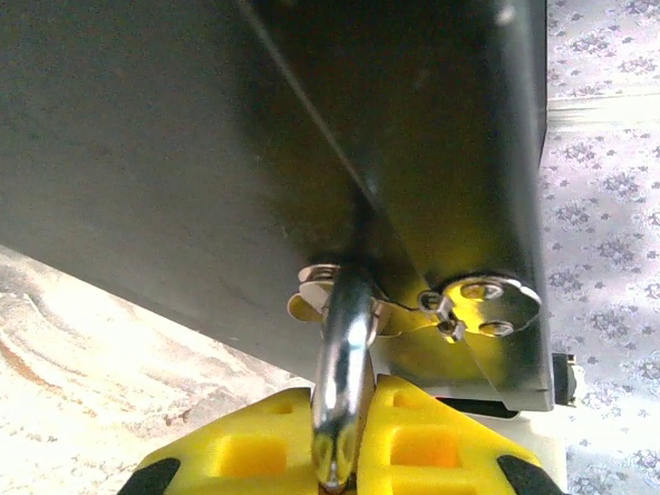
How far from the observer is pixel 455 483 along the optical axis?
5.7 cm

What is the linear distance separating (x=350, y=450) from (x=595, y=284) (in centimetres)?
73.9

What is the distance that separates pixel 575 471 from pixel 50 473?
2.256ft

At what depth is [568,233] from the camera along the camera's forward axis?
71.8 centimetres

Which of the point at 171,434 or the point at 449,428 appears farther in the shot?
the point at 171,434

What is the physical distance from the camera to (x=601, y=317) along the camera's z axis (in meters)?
0.657

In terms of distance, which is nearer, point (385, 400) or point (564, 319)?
point (385, 400)

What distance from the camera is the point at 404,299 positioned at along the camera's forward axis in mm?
73

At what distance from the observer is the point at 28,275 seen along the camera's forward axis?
10.9 centimetres

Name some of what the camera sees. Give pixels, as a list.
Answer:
- metal hasp (410, 312)

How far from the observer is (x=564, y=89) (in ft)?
2.437

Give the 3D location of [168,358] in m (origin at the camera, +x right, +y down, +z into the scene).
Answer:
(-0.056, 0.038, 0.151)

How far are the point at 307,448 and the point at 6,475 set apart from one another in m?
0.094

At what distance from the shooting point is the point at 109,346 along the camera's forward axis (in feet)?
0.429

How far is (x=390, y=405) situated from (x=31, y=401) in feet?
0.315

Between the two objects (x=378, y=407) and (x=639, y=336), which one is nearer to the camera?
(x=378, y=407)

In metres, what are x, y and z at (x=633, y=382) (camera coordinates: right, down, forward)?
(0.428, 0.191, 0.612)

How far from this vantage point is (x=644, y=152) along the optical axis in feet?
2.317
